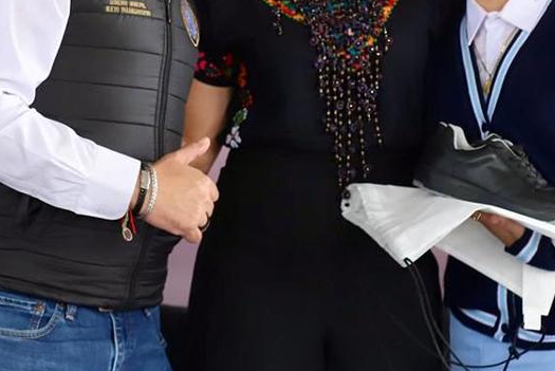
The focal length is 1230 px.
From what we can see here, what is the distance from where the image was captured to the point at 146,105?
7.35ft

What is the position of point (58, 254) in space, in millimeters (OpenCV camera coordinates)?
(-373, 116, 2173)

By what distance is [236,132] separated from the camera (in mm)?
2622

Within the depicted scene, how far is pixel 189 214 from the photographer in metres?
2.15

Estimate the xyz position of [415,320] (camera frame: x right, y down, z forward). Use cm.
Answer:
(27, 27, 244)

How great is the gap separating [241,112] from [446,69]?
0.45 meters

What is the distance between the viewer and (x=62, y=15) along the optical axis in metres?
2.11

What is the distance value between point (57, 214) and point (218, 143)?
62 cm

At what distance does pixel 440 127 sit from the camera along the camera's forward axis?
226cm

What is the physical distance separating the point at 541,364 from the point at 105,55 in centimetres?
100

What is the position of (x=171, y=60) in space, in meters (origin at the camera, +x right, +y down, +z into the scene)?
(-0.19, -0.23, 2.29)

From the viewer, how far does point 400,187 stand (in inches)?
91.2

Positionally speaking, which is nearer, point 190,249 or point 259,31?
point 259,31

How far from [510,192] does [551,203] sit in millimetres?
75

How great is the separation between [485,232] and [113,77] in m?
0.75

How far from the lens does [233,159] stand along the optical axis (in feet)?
8.44

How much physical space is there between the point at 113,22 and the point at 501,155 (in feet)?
2.38

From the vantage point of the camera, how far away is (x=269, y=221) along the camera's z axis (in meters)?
2.45

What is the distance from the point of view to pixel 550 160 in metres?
2.29
